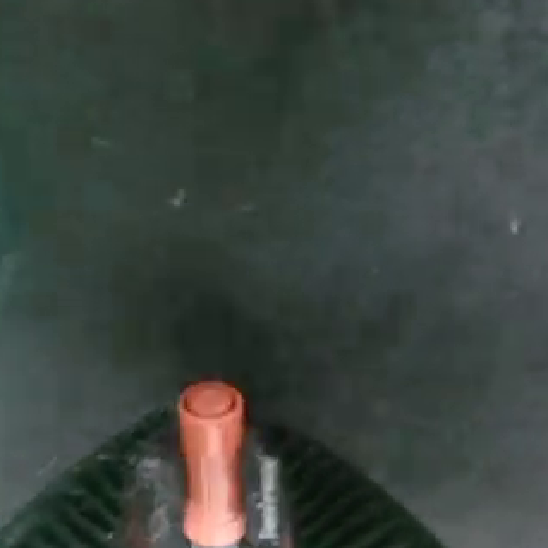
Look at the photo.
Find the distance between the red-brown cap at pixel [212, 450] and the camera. approximately 12.0 cm
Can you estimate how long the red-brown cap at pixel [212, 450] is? approximately 2.8 cm
